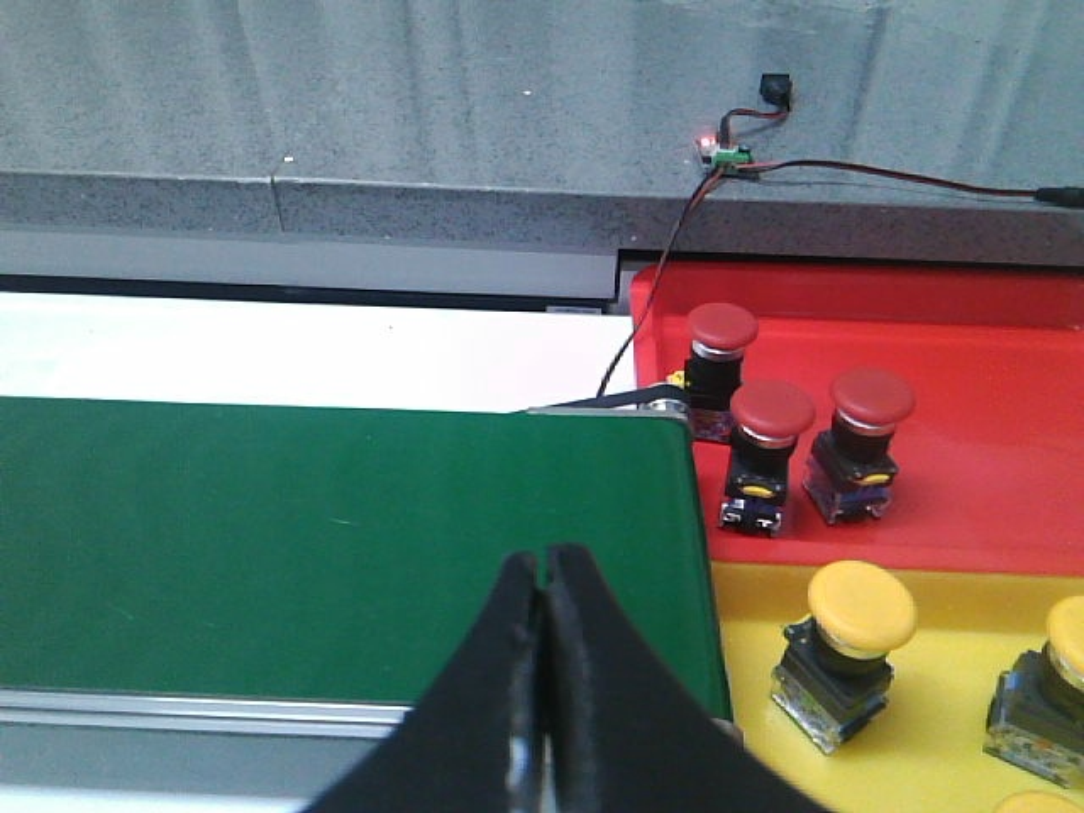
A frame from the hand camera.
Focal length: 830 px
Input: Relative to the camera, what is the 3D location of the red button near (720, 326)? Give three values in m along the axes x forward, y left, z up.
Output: (0.436, -0.096, 0.032)
